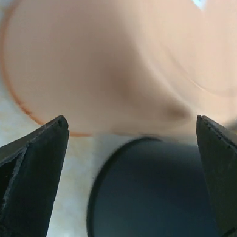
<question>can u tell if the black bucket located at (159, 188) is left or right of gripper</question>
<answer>right</answer>
